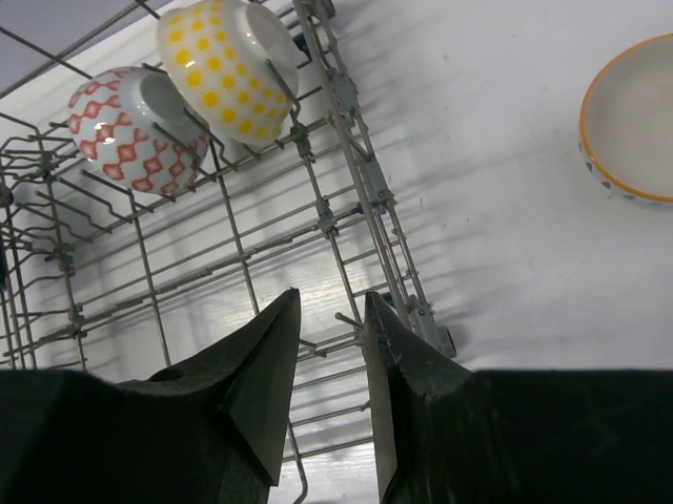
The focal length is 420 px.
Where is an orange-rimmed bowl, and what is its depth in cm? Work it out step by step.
Pixel: (630, 121)
Edge pixels: (625, 50), (625, 198)
Apparent size = 198 − 50 = 148 px
Actual size ≈ 10.6 cm
Depth = focal length × actual size ÷ apparent size = 420 × 10.6 ÷ 148 = 30.1 cm
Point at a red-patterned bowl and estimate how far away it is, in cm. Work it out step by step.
Pixel: (126, 126)
Edge pixels: (99, 74), (176, 195)
Apparent size = √((176 − 99)² + (195 − 74)²) = 143 px
Actual size ≈ 11.5 cm
Depth = focal length × actual size ÷ apparent size = 420 × 11.5 ÷ 143 = 33.8 cm
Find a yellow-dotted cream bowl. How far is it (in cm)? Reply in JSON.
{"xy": [227, 68], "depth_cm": 28.5}
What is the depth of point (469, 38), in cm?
36.6
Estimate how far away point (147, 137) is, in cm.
32.5
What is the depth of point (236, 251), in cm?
41.6
